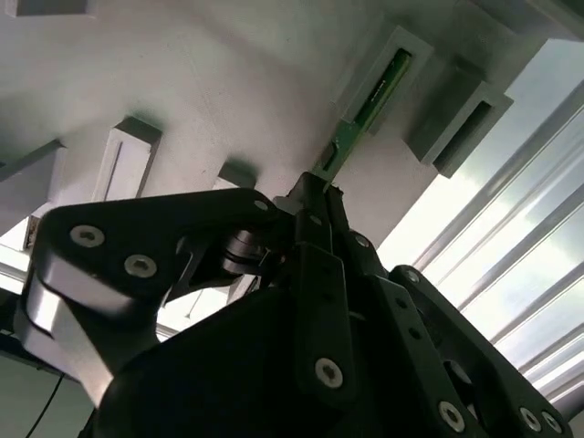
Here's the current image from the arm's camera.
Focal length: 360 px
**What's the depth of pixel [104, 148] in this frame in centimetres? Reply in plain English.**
About 16.5 cm from the camera.

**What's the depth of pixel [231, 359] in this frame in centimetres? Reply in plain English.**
About 6.6 cm from the camera.

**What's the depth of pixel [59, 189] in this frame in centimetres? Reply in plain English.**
About 17.7 cm from the camera.

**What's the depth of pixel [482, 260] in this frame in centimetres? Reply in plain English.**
About 20.4 cm from the camera.

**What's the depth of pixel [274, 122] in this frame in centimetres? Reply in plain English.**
About 15.6 cm from the camera.

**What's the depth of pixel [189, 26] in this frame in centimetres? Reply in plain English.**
About 13.8 cm from the camera.

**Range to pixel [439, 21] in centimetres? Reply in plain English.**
The depth is 13.5 cm.

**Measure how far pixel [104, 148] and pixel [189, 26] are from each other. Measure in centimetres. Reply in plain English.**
I get 6.8 cm.

